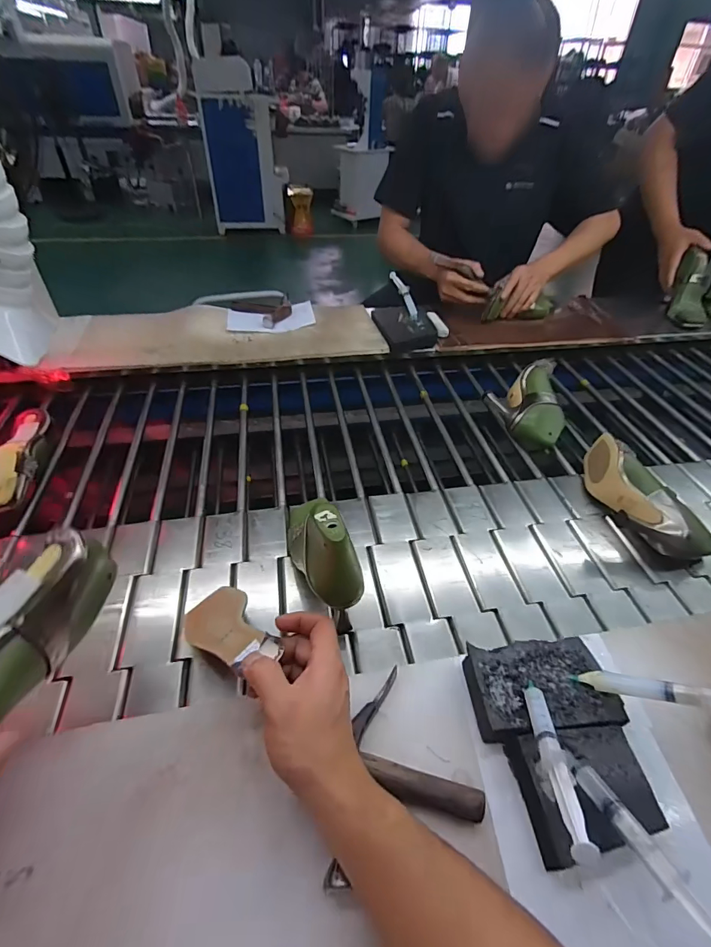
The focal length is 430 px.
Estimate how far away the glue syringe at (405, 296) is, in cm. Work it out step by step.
Edges: (392, 271), (417, 317)
Physical span ≈ 12.9 cm
Span in pixels = sqrt((417 - 392)^2 + (317 - 271)^2) = 52 px
Depth = focal length * physical span / span in pixels = 430 * 12.9 / 52 = 106.7 cm
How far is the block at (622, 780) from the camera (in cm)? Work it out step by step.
Edges: (517, 735), (570, 868)
Physical span ≈ 12.1 cm
Span in pixels = sqrt((570 - 517)^2 + (868 - 735)^2) = 143 px
Depth = focal length * physical span / span in pixels = 430 * 12.1 / 143 = 36.4 cm
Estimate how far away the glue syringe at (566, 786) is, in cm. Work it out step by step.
Edges: (528, 686), (589, 865)
Physical span ≈ 14.6 cm
Span in pixels = sqrt((589 - 528)^2 + (865 - 686)^2) = 189 px
Depth = focal length * physical span / span in pixels = 430 * 14.6 / 189 = 33.2 cm
